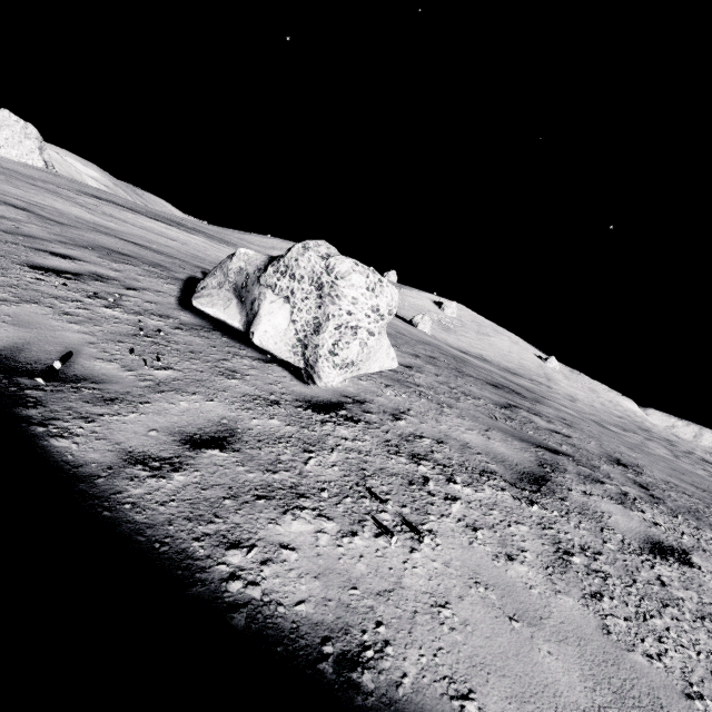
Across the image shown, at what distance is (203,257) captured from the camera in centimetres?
1332

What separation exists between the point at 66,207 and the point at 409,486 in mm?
15107

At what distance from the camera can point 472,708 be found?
130 cm

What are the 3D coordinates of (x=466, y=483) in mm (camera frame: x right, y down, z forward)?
(932, 1072, 2996)

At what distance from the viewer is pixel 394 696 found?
1.24 metres

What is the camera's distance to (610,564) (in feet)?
8.48

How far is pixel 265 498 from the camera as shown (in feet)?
6.41

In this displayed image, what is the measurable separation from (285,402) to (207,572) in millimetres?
1867

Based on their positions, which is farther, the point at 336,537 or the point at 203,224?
the point at 203,224

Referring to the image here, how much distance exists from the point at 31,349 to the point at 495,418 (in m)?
5.69

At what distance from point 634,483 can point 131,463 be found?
20.2 feet

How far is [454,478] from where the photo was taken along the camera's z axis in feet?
9.82

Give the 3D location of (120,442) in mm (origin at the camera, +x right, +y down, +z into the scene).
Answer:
(-1303, 477, 1971)

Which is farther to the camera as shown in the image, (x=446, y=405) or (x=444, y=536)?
(x=446, y=405)

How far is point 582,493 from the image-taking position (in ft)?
12.2

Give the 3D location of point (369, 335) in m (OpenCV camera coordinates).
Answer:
(0.13, -0.19, 3.33)

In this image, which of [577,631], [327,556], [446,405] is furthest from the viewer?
[446,405]

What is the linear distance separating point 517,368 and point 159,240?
53096 mm

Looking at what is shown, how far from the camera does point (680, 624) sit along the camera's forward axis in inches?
86.8

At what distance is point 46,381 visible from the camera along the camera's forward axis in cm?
229

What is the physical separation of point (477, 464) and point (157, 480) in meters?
2.78

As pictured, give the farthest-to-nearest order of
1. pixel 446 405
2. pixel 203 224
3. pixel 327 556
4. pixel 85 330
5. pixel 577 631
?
pixel 203 224 → pixel 446 405 → pixel 85 330 → pixel 577 631 → pixel 327 556

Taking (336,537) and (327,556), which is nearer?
(327,556)
